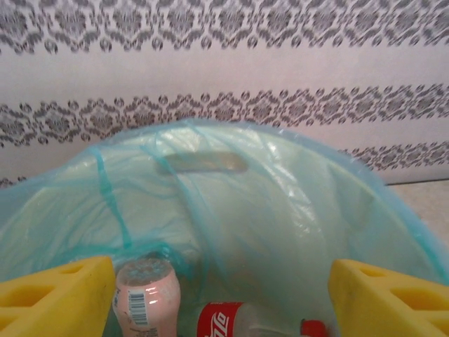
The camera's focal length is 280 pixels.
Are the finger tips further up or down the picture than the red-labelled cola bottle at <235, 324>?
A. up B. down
A
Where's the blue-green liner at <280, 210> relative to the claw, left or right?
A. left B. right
B
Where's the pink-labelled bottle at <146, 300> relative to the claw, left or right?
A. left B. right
A
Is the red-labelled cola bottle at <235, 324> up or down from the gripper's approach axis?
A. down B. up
A
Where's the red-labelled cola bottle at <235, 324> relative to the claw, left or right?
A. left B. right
B
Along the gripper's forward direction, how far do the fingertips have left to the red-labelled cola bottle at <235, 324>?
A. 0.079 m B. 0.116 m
B
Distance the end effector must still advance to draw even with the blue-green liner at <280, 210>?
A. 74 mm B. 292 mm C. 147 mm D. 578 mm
C
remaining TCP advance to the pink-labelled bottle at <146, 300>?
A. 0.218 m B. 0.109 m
B
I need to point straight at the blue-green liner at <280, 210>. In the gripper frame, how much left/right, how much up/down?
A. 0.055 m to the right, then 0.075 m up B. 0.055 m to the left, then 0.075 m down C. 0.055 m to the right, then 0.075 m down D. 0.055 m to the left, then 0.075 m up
C
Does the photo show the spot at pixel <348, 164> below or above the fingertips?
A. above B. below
A
